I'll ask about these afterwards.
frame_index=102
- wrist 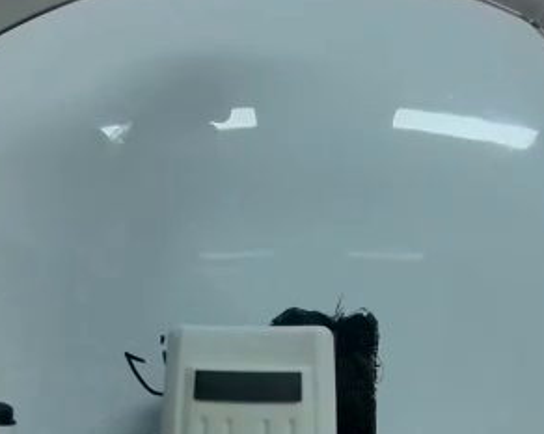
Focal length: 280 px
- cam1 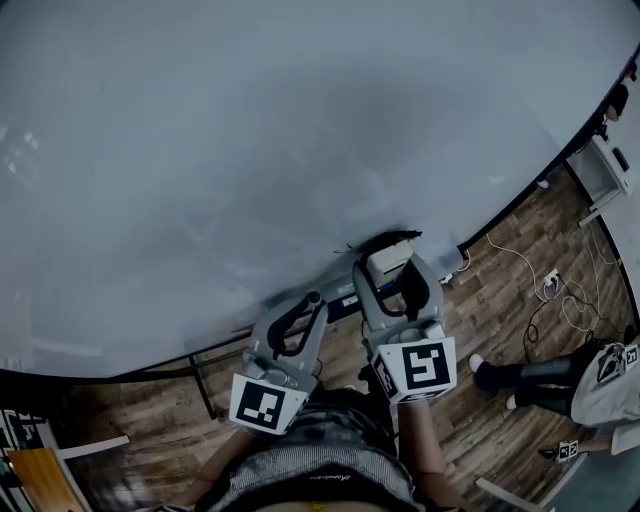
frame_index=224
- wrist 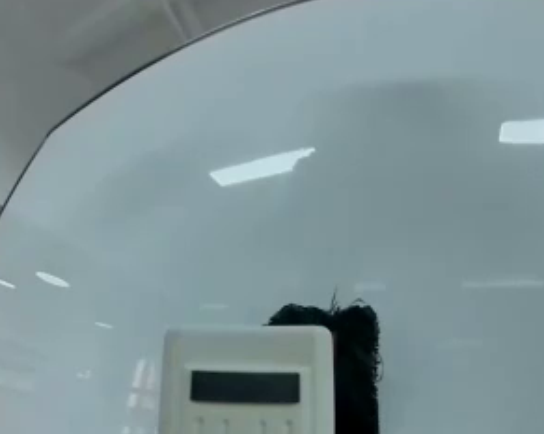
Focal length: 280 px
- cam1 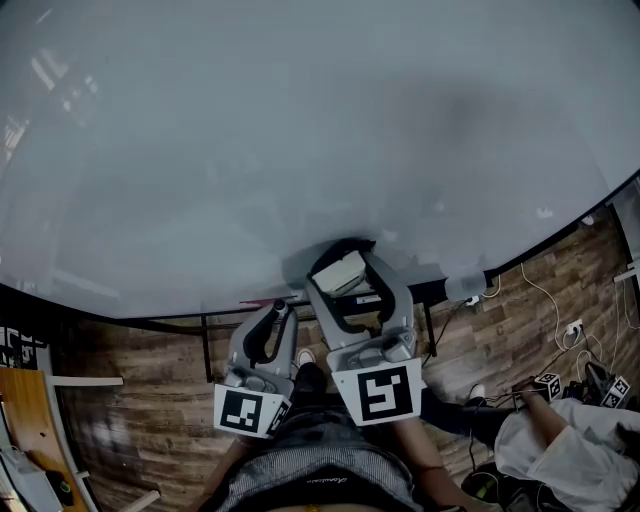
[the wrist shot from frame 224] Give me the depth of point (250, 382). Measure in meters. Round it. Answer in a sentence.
The distance between the lens and point (250, 382) is 0.07 m.
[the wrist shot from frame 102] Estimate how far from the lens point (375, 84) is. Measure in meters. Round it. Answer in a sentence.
The photo places point (375, 84) at a depth of 0.22 m.
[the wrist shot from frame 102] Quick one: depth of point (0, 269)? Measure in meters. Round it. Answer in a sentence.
The distance between the lens and point (0, 269) is 0.14 m.
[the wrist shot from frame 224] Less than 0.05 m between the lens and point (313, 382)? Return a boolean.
false
